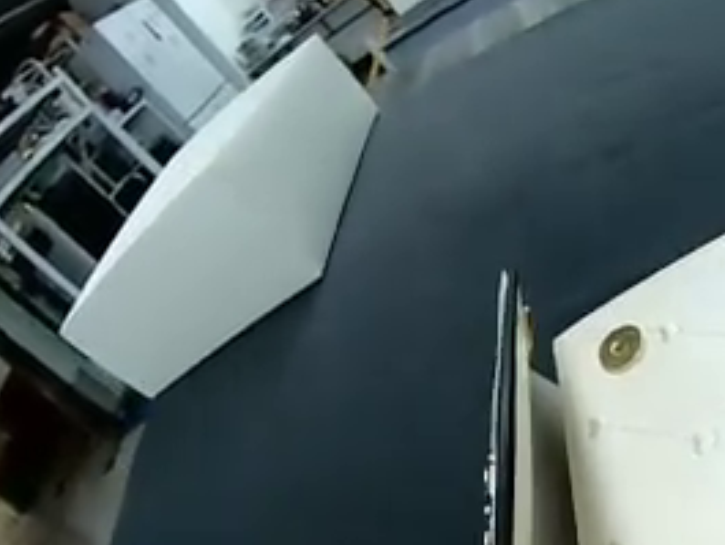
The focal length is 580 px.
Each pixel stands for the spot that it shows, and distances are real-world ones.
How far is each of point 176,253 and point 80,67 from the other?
434.1 cm

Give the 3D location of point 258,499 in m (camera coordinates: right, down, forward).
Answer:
(-0.077, 0.150, 0.373)

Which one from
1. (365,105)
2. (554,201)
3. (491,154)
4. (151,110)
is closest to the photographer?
(554,201)

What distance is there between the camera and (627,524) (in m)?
0.135

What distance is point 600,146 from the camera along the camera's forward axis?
383 millimetres

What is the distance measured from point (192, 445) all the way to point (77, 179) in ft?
11.958

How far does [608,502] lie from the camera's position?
0.474ft

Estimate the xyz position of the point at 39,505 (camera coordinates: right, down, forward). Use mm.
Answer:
(-2695, 1615, 3859)

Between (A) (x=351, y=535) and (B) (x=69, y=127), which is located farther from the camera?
(B) (x=69, y=127)

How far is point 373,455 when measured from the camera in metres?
0.321

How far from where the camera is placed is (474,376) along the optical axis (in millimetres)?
307

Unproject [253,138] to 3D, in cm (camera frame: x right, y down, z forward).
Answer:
(-10.8, -12.9, 54.1)

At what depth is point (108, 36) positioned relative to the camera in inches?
161.67

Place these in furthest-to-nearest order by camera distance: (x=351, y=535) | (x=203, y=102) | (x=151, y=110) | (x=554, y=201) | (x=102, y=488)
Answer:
(x=203, y=102) > (x=151, y=110) > (x=102, y=488) > (x=554, y=201) > (x=351, y=535)

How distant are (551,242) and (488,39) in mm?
523

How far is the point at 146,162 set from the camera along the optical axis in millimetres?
3964

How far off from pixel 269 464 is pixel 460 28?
2.571 ft

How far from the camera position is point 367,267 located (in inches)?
19.16

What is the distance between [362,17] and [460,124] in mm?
5252

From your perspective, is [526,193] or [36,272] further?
[36,272]

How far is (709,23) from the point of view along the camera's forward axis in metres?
0.419

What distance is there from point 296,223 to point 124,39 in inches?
181.53

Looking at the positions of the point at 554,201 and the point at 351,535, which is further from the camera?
the point at 554,201
